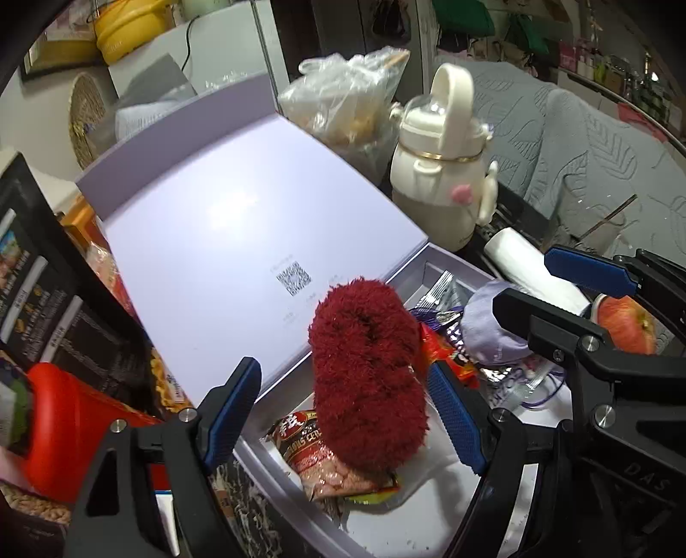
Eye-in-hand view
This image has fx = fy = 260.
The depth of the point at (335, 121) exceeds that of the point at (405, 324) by 95 millimetres.
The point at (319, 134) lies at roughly 239 millimetres from the camera.
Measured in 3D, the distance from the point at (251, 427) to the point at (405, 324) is 130 millimetres.
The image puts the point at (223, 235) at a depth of 183 millimetres.
